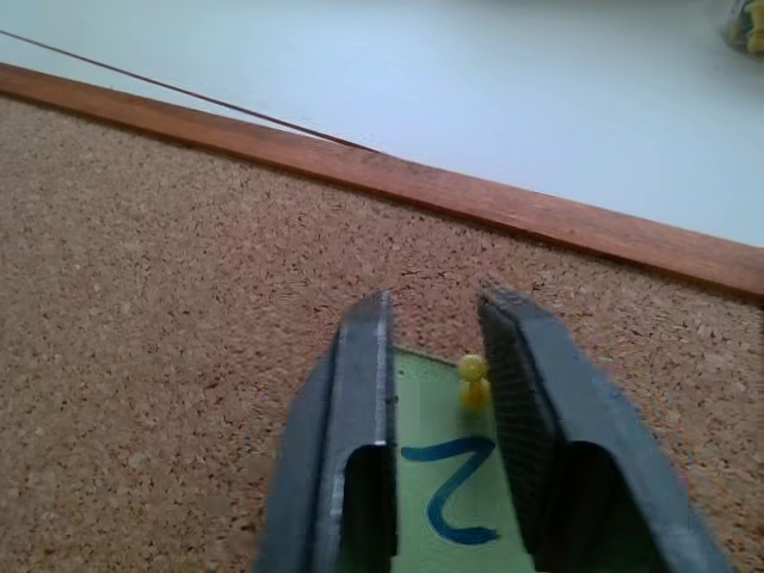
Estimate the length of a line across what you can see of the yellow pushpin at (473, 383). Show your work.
Real size ≈ 1.2 cm
Edge pixels: (471, 354), (476, 409)
Size in pixels = √((476 - 471)² + (409 - 354)²) = 55 px
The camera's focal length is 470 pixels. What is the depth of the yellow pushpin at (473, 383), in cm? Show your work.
Depth = focal length × real size / size in pixels = 470 × 1.2 / 55 = 10.3 cm
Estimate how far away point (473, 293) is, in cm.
12.5
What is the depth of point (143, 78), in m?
0.199
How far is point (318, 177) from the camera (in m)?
0.157
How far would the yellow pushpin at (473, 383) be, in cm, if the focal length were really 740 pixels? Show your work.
Depth = focal length × real size / size in pixels = 740 × 1.2 / 55 = 16.1 cm
